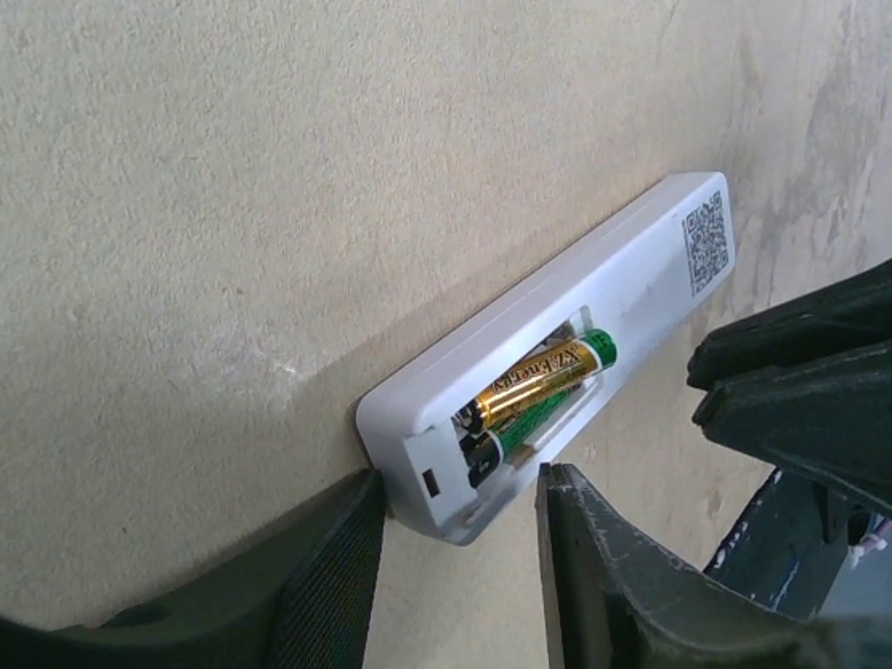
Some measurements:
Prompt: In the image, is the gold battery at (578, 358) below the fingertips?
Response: no

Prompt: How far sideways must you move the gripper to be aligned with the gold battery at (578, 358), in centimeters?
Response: right by 2.5 cm

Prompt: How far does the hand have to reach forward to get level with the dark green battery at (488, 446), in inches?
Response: about 0.2 in

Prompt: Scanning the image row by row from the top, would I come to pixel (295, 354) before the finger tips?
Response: yes

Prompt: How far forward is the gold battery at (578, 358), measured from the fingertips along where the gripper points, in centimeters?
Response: about 2.8 cm

